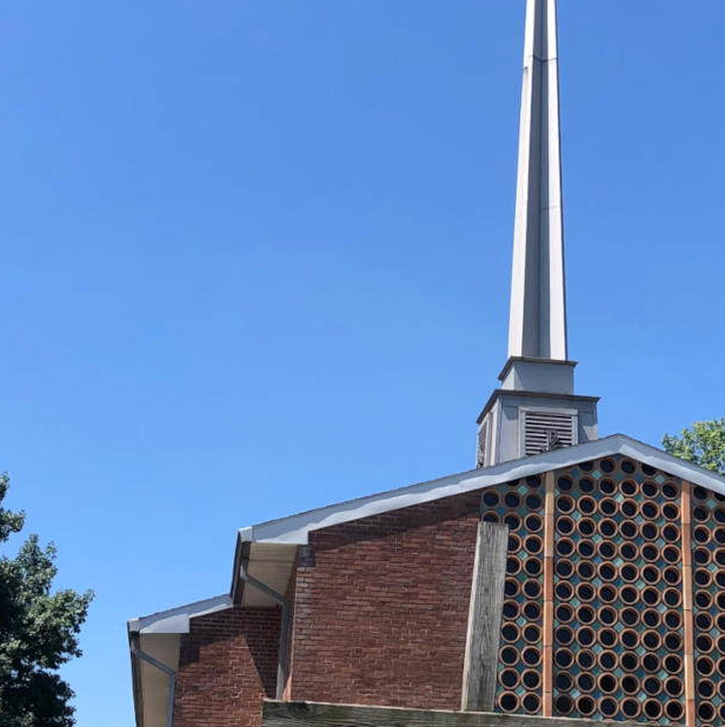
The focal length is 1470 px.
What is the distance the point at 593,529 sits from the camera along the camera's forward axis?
2067 cm

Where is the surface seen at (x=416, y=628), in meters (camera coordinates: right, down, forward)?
(0.72, 3.58, 19.76)

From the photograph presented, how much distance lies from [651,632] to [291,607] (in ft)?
16.6

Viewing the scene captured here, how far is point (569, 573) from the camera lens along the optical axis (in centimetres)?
2031

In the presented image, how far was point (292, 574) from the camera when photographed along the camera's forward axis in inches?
832

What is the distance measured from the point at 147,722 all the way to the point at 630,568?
13599 millimetres

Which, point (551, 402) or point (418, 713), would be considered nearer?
point (418, 713)

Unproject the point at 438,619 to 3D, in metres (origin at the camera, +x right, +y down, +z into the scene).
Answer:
(1.03, 3.47, 19.83)

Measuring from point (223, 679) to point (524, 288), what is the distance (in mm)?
11118

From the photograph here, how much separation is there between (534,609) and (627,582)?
1414 millimetres

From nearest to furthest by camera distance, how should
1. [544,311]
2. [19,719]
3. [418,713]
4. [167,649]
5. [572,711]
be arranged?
[418,713] → [572,711] → [167,649] → [544,311] → [19,719]

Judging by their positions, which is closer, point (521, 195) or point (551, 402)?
point (551, 402)

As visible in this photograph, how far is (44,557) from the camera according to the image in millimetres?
40675

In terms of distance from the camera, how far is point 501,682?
63.5 feet

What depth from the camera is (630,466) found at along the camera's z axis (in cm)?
2115

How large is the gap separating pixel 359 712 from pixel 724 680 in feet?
46.0

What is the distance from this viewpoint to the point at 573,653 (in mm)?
19892

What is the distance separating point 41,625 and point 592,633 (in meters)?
22.3

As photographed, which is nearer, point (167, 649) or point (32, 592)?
point (167, 649)

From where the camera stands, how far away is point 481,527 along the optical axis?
739 centimetres

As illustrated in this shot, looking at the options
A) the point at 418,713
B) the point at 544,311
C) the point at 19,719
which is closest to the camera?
the point at 418,713

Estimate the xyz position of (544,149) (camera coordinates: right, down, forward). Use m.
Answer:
(3.98, -4.66, 32.12)

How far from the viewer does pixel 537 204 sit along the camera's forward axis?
103 feet
